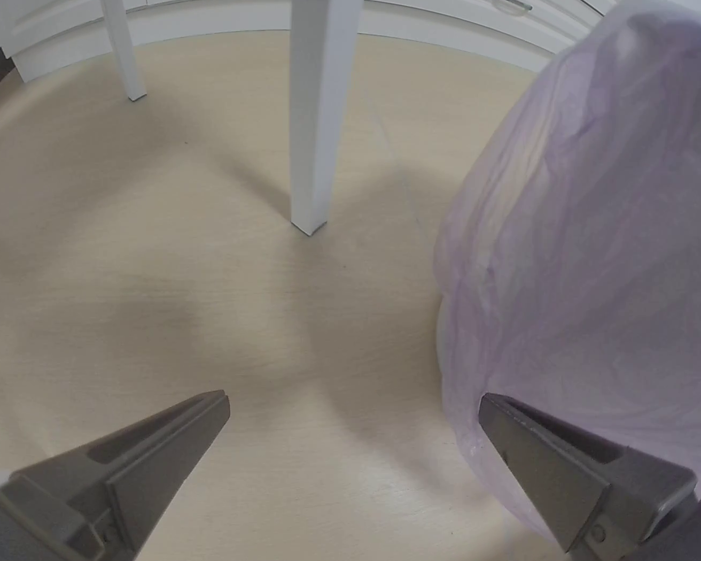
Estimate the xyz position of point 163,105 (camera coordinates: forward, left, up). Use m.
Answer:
(0.305, 0.270, 0.247)

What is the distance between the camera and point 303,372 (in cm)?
20.6

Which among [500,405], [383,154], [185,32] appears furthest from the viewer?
[185,32]

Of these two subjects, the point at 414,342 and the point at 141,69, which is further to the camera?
the point at 141,69

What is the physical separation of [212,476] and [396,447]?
138 millimetres

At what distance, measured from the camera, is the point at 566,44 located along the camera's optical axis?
0.490 meters

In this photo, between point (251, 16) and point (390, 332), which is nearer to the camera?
point (390, 332)

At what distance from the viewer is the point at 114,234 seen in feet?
0.723

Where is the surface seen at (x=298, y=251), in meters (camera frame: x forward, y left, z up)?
(0.246, 0.047, 0.026)

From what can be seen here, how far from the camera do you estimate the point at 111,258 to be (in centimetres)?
21.2

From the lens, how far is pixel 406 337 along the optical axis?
23.1 cm

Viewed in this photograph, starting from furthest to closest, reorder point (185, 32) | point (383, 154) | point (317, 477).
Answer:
point (185, 32) > point (383, 154) > point (317, 477)

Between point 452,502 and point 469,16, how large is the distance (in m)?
0.860

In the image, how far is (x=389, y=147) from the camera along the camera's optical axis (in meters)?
0.326

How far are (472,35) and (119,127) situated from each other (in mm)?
775

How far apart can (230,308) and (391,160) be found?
246 mm

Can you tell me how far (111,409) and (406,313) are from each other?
258 mm

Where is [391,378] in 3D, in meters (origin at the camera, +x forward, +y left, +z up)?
(0.215, -0.033, -0.078)

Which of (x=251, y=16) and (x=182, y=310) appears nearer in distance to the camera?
(x=182, y=310)

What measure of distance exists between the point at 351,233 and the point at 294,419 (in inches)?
6.66

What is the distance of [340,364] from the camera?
21.3 centimetres

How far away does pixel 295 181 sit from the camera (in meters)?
0.202

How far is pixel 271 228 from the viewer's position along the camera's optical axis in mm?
251
